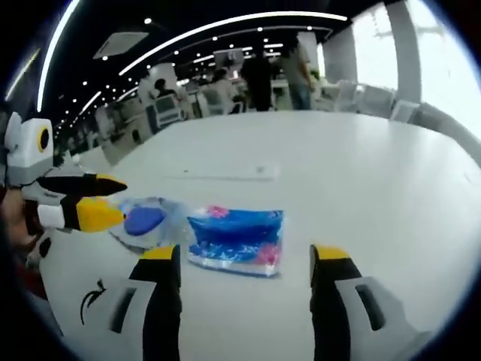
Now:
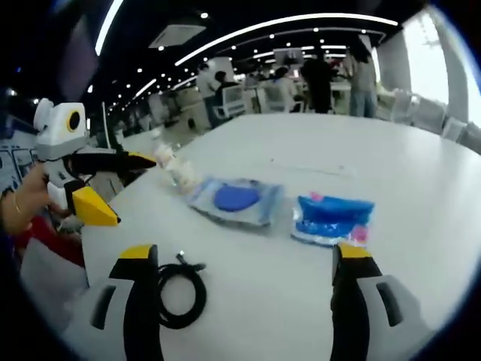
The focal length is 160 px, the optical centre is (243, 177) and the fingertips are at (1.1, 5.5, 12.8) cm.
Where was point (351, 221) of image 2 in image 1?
[257, 239]
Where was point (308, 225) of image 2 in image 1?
[206, 247]
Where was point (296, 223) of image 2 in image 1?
[189, 247]
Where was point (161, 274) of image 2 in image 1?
[88, 301]
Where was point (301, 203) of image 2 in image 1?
[191, 223]
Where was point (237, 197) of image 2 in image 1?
[142, 219]
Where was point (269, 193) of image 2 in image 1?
[170, 213]
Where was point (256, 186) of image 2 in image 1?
[162, 205]
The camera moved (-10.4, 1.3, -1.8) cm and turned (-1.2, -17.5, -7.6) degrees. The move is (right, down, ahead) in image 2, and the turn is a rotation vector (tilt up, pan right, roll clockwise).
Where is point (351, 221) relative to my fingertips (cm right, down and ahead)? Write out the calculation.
Same point in image 1: (257, 239)
Lens distortion: too large to triangulate
Depth ≈ 20.2 cm
Right of the camera ≈ 16.8 cm
Down from the camera ≈ 6.9 cm
From the fingertips = (right, down, depth) − fingertips = (16.8, 6.9, 20.2) − (1.1, 5.5, 12.8) = (15.7, 1.4, 7.4) cm
Would the fingertips close on that exact spot? no
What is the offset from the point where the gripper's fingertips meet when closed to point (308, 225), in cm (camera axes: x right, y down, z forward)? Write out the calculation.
Same point in image 1: (206, 247)
Lens distortion: too large to triangulate
Depth ≈ 23.0 cm
Right of the camera ≈ 10.2 cm
Down from the camera ≈ 7.6 cm
From the fingertips = (right, down, depth) − fingertips = (10.2, 7.6, 23.0) − (1.1, 5.5, 12.8) = (9.1, 2.1, 10.2) cm
Would the fingertips close on that exact spot? no
